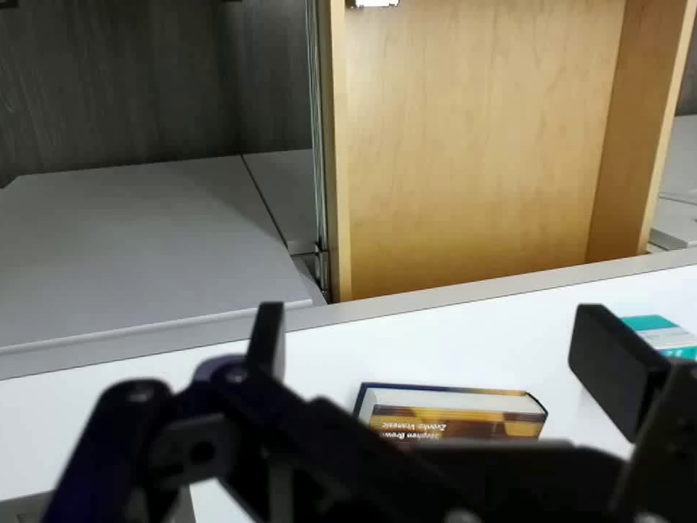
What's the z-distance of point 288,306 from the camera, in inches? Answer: It's 20.3 in away.
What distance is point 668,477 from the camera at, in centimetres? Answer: Point 668,477 sits about 8.0 cm away.
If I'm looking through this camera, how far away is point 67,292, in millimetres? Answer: Estimated at 555 mm.
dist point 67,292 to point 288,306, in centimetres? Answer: My estimate is 24.4 cm.
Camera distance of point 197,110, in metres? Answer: I'd estimate 1.222 m.
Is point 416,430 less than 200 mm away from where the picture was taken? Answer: No.
